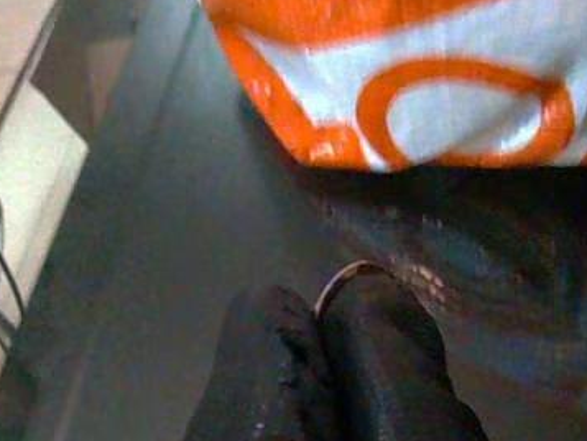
What distance is pixel (385, 438) from the camera at? -> ~0.064 meters.
Estimate the distance that separates pixel (375, 316) and pixel (326, 48). -> ~0.090 meters.
Between pixel (379, 346) and pixel (428, 30), what's the distance? -> ~0.086 meters.
What's the depth to pixel (326, 48)? -> ~0.154 meters.
Determine whether pixel (375, 316) is located at a distance greater than 0.14 meters from the camera. -> No.
Does the camera see pixel (454, 183) from a shorter distance than pixel (428, 30)? -> No.
